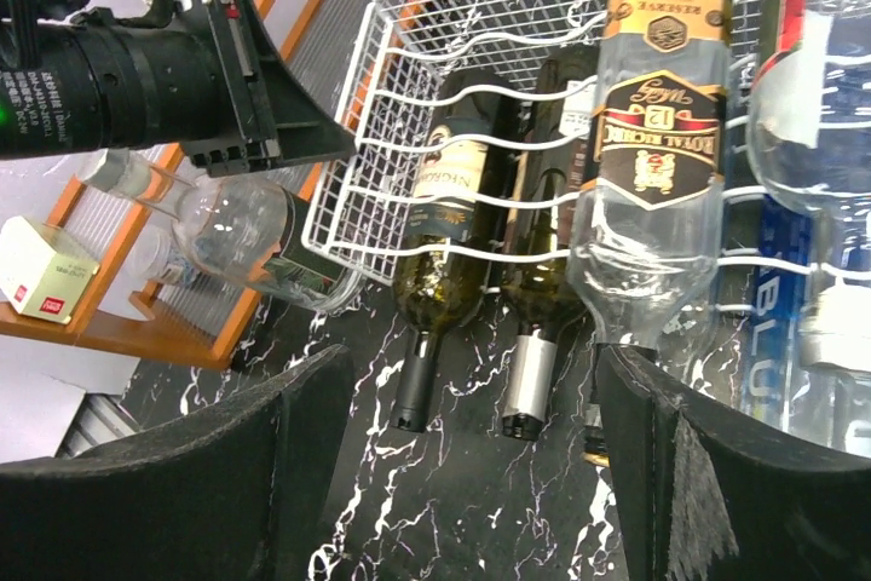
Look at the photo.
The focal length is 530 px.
Told to pick the object farther right in the photo, which should the robot choose: the labelled bottle @ x=651, y=205 or the wine bottle @ x=437, y=277?
the labelled bottle
If the photo were rotated 90 degrees clockwise, would the wine bottle @ x=437, y=277 appear below or above the labelled bottle @ x=651, y=205?
above
Which direction should the labelled bottle @ x=651, y=205 be pushed, away from the camera or toward the camera, so it ends up the same distance from the lens as the wine bottle @ x=437, y=277?
away from the camera
